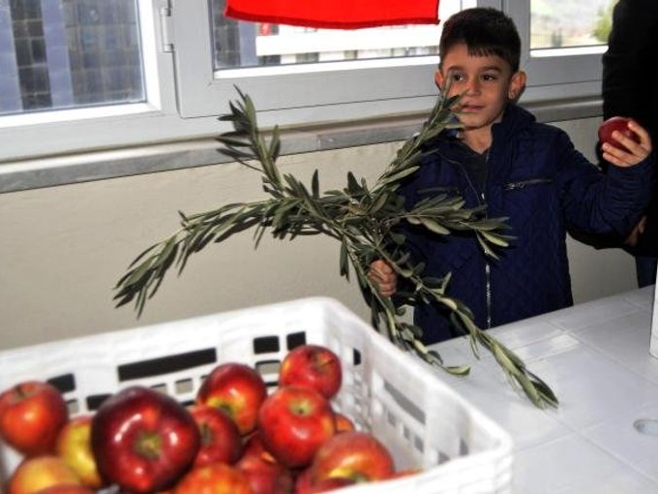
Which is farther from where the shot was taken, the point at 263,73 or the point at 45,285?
the point at 263,73

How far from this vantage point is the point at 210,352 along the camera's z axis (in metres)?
1.00

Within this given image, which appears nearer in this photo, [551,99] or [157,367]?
[157,367]

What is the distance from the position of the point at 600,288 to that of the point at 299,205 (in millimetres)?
1290

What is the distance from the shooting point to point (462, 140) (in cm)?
156

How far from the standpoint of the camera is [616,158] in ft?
4.34

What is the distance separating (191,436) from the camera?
66 cm

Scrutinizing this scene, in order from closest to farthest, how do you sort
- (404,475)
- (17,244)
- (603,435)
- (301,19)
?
(404,475)
(603,435)
(17,244)
(301,19)

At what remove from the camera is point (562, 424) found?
0.95 metres

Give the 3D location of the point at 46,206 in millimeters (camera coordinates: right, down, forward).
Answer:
(-509, -73, 1352)

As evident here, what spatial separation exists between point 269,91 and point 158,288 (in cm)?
49

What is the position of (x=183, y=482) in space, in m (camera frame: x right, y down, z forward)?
(-0.13, 0.20, 0.65)

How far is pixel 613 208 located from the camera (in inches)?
56.0

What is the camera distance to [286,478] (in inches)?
28.4

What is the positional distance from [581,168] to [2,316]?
1.17 m

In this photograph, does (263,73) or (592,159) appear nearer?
(263,73)

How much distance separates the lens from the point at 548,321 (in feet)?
4.10

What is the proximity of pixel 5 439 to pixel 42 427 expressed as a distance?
0.13 ft

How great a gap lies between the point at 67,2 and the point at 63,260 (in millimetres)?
503

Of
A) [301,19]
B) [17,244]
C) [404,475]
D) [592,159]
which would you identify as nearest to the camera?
[404,475]

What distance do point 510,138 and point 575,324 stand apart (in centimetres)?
45

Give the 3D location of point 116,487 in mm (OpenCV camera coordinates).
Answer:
(-194, 220, 685)

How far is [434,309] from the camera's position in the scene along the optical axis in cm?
158
